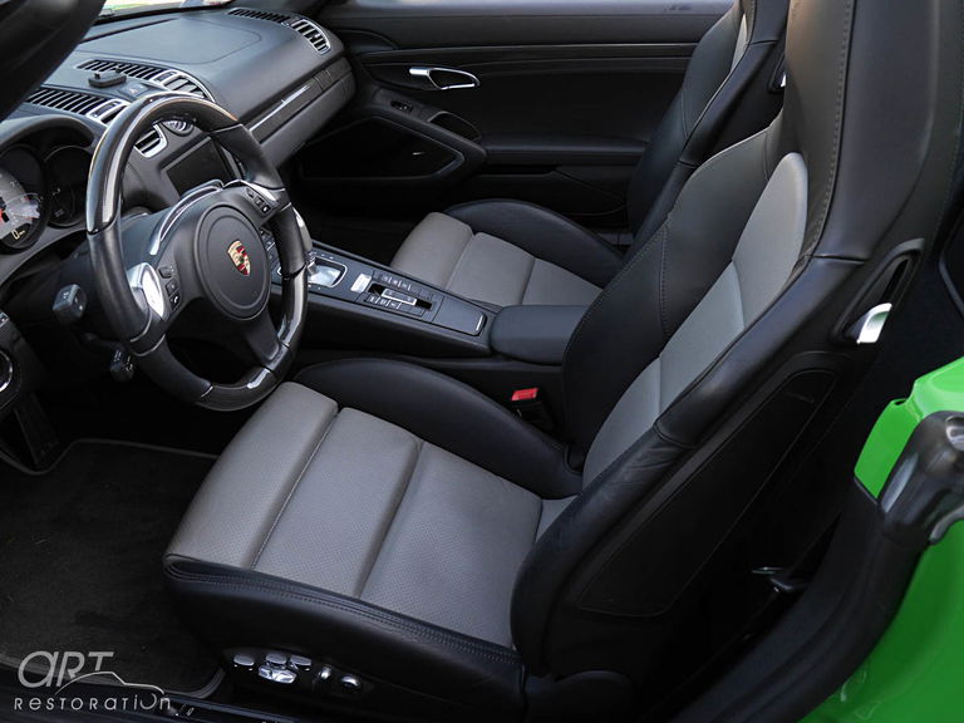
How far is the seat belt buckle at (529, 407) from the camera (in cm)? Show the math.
Edges: (527, 387), (548, 433)
Actual span ≈ 8.2 cm
Apparent span = √((548 − 527)² + (433 − 387)²) = 51 px
Focal length ≈ 780 px
Distance = focal length × actual span ÷ apparent span = 780 × 8.2 ÷ 51 = 125.4 cm
